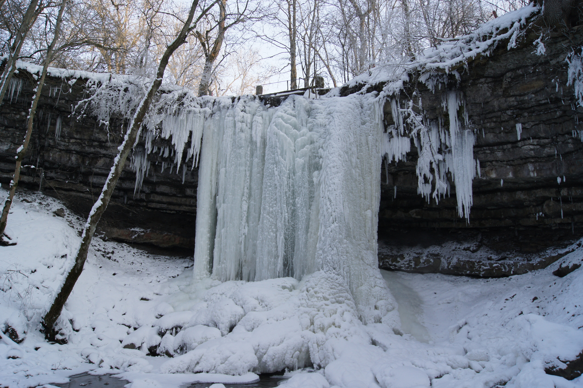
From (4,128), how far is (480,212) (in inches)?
493

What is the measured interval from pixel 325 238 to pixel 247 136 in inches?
123

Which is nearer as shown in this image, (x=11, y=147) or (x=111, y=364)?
(x=111, y=364)

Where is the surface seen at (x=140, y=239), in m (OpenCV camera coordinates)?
(-4.48, 1.36, 10.11)

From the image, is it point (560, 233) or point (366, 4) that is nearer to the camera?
point (560, 233)

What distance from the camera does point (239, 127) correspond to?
8062mm

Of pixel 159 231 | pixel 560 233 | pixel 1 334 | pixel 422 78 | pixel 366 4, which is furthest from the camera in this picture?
pixel 366 4

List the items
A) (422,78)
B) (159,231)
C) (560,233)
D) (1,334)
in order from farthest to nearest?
1. (159,231)
2. (560,233)
3. (422,78)
4. (1,334)

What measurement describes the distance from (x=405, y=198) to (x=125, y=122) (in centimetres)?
778

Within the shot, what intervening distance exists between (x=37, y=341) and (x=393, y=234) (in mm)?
8867

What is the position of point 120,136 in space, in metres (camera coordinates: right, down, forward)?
(-4.61, -1.54, 9.17)

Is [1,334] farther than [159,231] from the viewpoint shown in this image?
No

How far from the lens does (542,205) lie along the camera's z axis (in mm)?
7891

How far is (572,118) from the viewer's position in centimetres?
630

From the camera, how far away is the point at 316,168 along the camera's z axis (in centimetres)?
737

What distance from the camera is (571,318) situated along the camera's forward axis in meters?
4.61

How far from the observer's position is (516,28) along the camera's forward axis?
5.78 metres

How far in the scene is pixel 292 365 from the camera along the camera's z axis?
5.36 meters

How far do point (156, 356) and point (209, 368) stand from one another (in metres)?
1.53

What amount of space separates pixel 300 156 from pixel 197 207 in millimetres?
2832

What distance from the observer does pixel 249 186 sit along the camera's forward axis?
7848mm

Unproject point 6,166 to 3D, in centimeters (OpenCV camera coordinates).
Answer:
(-763, -74, 912)

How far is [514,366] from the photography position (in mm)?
4094
